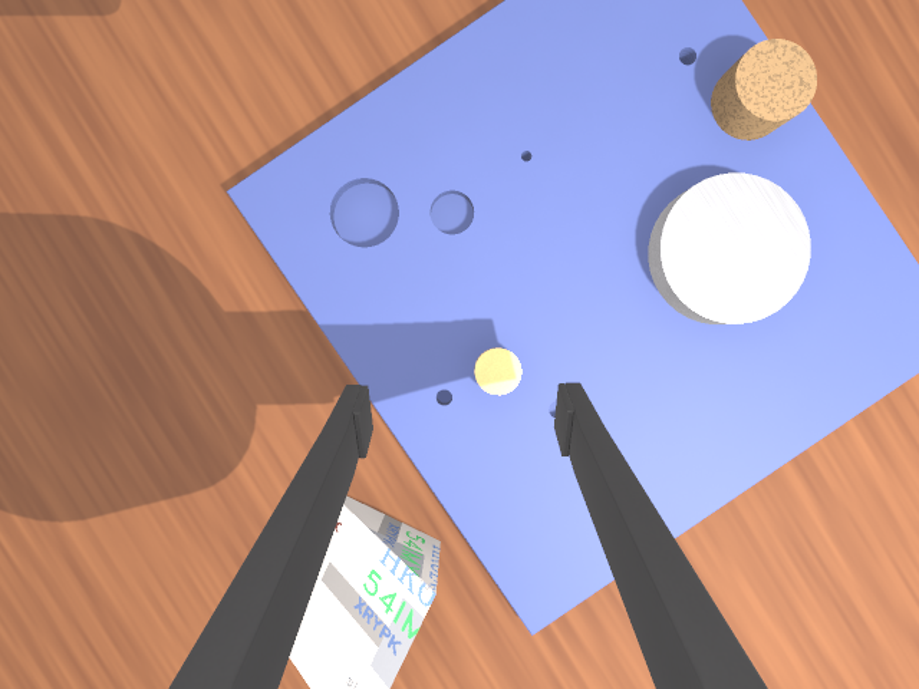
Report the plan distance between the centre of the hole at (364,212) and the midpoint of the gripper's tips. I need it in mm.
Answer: 78
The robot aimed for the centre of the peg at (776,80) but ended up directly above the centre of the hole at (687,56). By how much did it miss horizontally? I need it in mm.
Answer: 29
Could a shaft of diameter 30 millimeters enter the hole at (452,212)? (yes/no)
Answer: no
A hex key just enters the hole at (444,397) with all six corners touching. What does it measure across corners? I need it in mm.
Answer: 6
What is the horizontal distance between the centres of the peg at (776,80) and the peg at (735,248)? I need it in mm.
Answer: 59
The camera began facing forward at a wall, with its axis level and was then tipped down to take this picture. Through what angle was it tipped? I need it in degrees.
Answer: 89
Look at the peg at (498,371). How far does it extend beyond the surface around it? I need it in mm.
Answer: 7
